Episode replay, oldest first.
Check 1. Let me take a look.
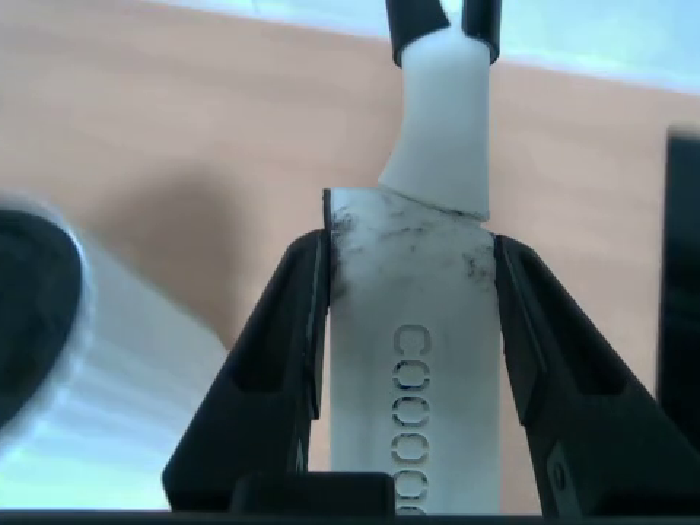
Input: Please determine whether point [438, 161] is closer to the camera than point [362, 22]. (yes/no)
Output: Yes.
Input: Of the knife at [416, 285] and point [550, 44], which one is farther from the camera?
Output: Point [550, 44].
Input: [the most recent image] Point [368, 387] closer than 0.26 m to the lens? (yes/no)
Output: Yes.
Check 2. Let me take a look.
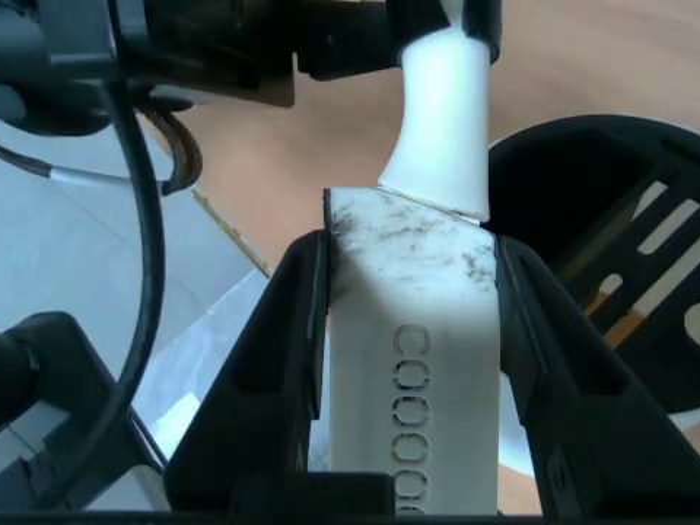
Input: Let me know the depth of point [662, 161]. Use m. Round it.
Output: 0.20 m.
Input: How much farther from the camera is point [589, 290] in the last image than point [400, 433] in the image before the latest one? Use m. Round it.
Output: 0.07 m.
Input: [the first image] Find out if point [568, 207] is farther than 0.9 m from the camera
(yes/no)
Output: No.
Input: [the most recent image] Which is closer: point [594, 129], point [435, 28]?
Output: Point [435, 28].
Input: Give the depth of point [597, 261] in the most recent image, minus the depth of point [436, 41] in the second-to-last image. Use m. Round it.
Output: 0.06 m.
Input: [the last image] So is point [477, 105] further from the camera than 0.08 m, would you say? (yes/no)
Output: Yes.
